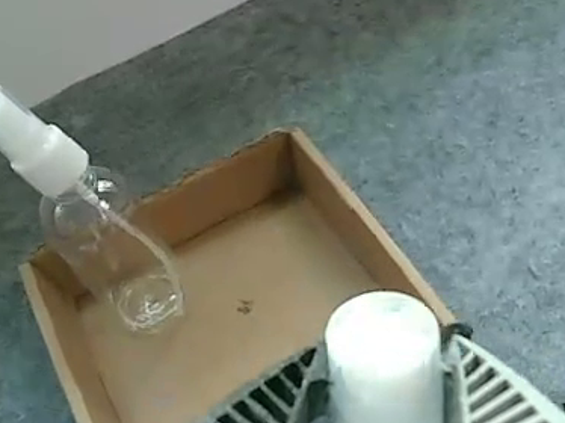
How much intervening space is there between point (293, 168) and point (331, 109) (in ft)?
0.19

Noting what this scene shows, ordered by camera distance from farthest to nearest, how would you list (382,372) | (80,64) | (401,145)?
(80,64), (401,145), (382,372)

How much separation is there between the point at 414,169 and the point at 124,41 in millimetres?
214

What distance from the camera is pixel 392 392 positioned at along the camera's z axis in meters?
0.12

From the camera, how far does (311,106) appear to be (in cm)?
41.0

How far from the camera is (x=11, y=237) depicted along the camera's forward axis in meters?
0.39

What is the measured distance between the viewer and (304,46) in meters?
0.44

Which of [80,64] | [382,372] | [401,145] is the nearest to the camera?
[382,372]

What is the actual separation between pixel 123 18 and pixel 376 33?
0.526 ft

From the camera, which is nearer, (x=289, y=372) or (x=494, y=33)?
(x=289, y=372)

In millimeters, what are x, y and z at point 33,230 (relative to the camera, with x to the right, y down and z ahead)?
(-135, 11, 391)

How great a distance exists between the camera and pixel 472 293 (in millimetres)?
319

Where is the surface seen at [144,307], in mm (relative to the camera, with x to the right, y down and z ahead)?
(-68, 48, 344)

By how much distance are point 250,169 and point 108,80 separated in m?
0.15

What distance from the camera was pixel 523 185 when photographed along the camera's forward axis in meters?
0.35

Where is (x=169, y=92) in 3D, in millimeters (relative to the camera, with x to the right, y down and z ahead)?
(-69, -73, 437)

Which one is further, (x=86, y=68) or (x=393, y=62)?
(x=86, y=68)

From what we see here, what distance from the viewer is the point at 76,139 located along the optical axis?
0.43 metres

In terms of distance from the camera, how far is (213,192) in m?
0.35

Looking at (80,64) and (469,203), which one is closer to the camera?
(469,203)

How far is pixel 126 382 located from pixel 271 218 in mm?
110

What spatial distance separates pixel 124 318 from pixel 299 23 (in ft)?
0.74

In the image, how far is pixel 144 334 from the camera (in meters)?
0.34
